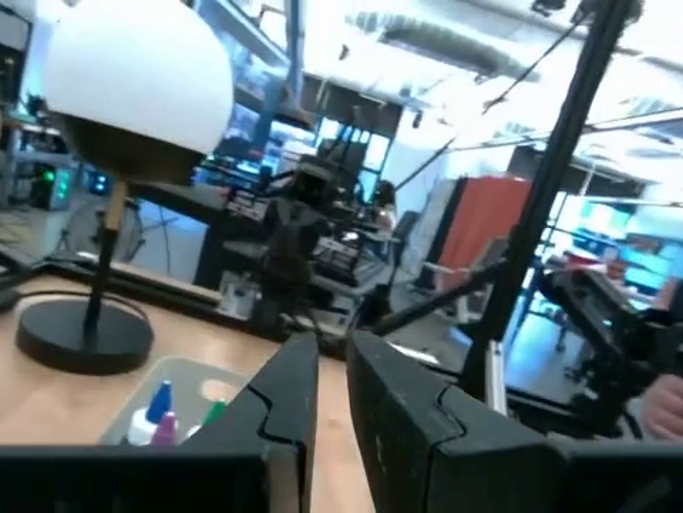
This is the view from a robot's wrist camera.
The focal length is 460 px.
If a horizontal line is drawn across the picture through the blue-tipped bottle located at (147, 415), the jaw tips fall above it.
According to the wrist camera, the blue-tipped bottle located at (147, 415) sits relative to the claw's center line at 12.8 centimetres down.
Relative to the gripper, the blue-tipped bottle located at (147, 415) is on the left.
